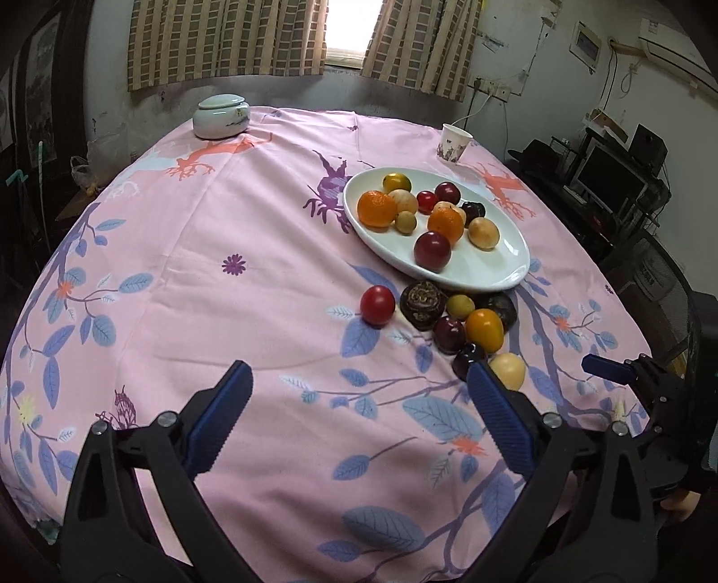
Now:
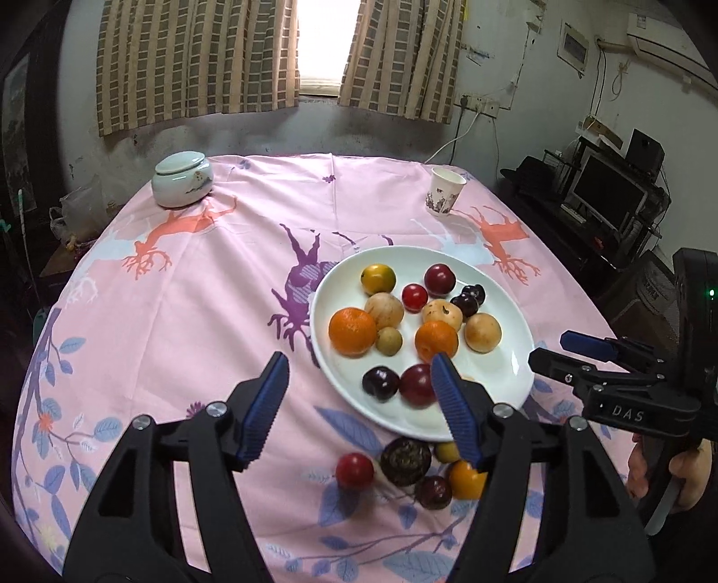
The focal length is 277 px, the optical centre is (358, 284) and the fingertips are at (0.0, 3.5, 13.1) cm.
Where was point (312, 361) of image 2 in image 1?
[341, 228]
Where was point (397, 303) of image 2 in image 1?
[413, 197]
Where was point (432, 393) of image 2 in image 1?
[445, 254]
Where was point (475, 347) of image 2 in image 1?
[476, 242]
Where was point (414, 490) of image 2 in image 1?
[431, 336]
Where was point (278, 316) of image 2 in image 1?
[313, 200]
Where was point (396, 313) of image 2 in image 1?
[412, 203]
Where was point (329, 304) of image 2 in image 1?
[358, 192]
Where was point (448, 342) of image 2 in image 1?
[454, 224]
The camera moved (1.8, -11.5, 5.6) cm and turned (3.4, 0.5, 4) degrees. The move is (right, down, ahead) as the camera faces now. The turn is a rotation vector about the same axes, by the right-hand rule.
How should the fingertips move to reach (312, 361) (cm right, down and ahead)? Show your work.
In image 1: (341, 228)
Lens distortion: small
Corrected for the turn = (341, 228) rotated by (-3.4, -0.5, -4) degrees = (335, 246)
Shift in y = 246 - 361 = -115 px
Pixels from centre = 246 - 284 = -38 px
Depth = (focal length × move down - pixels from centre × move ahead) / shift = (277 × (-11.5) - (-38) × 5.6) / (-115) = (-3185.5 - (-212.8)) / (-115) = -2972.7 / (-115) = 25.8 cm
Right of the camera ≈ -4.6 cm
Down from the camera ≈ 7.4 cm
Offset = (right, down, depth) - fingertips = (-4.6, 7.4, 25.8) - (0.0, 3.5, 13.1) = (-4.6, 3.9, 12.7) cm
Between the fingers? no
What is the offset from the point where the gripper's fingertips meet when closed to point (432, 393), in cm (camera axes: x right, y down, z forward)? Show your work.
In image 1: (445, 254)
Lens distortion: too large to triangulate
Depth by eye ≈ 22.0 cm
Right of the camera ≈ 6.3 cm
Down from the camera ≈ 9.4 cm
Offset = (right, down, depth) - fingertips = (6.3, 9.4, 22.0) - (0.0, 3.5, 13.1) = (6.3, 5.9, 8.9) cm
Between the fingers? no
